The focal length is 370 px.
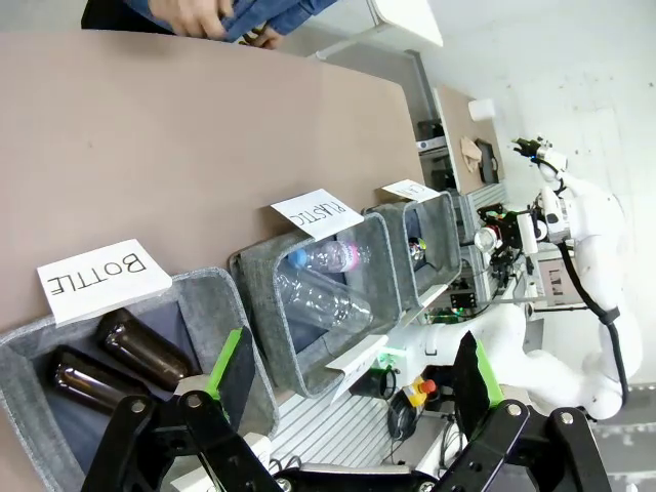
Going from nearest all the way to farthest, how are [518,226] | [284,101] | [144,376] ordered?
[144,376]
[284,101]
[518,226]

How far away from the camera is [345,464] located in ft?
2.920

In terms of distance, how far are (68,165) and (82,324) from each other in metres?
0.186

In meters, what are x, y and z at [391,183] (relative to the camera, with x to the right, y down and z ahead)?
(0.155, -0.166, 0.894)

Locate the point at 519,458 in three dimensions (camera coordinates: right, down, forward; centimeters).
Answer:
(5.8, 6.3, 9.0)

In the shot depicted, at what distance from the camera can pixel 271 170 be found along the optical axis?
605mm

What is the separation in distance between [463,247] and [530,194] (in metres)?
1.691

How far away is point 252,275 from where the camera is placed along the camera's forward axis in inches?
19.54

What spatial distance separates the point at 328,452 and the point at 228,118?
0.792 m

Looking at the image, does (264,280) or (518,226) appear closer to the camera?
(264,280)

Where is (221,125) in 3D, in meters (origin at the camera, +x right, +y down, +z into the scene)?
(-0.163, -0.194, 0.534)

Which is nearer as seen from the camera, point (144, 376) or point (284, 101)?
point (144, 376)

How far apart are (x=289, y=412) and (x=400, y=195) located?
1.743 feet

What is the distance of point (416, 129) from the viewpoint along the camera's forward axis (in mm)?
3097

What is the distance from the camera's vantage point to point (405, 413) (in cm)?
108.7

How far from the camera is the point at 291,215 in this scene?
54.4cm

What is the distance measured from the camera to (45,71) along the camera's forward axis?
32.2 centimetres

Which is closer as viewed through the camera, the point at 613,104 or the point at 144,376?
the point at 144,376

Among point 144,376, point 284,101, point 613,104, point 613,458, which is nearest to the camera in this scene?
point 144,376

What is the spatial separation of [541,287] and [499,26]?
2315mm

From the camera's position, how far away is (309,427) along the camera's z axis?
2.628ft

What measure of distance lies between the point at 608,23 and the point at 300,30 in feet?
8.553

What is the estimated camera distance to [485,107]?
2.079 metres
